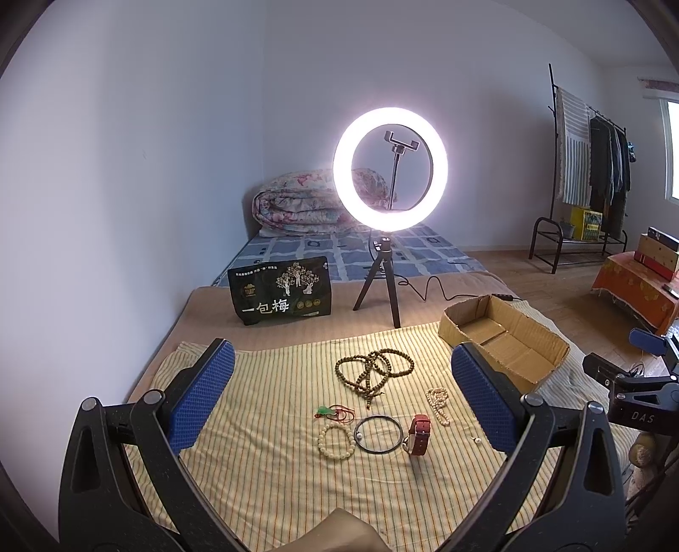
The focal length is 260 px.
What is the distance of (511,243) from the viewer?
1977mm

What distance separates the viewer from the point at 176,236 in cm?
61.4

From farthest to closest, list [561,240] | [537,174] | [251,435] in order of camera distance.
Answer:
1. [537,174]
2. [561,240]
3. [251,435]

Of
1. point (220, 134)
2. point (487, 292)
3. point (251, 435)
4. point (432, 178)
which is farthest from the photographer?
point (220, 134)

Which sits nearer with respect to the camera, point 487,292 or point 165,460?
point 165,460

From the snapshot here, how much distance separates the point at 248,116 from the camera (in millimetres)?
1203

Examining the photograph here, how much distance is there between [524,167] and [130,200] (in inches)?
97.54

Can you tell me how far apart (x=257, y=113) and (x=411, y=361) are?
159.3cm

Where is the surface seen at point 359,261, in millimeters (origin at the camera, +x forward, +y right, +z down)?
(1005, 73, -27)

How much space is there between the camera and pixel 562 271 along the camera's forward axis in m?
1.533

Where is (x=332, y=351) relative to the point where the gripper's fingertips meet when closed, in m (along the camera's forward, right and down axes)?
(0.375, -0.015, 0.131)

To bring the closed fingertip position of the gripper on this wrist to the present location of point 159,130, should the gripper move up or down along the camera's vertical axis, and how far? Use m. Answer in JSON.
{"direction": "up", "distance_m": 0.380}

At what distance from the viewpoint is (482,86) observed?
142.2cm

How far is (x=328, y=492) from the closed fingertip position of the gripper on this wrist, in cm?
27.1

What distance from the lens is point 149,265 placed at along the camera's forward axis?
1.598ft

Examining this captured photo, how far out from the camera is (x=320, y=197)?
1.288m

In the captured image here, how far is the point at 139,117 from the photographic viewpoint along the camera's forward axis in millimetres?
375

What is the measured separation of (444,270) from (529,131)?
71.86 inches

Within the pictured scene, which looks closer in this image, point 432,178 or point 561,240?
point 432,178

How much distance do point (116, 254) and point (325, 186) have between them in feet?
3.352

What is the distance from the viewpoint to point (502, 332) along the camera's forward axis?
507 mm

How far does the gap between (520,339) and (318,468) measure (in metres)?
0.489

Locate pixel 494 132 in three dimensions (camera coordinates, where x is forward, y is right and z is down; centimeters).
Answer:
(158.2, 119.8, -105.6)

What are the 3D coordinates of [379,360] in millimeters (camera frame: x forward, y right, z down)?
(479, 74, 177)

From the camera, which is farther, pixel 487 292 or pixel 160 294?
pixel 487 292

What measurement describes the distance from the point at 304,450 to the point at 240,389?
16.6cm

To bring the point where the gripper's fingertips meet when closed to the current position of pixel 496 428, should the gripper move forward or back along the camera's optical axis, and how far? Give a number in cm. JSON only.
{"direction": "back", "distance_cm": 6.8}
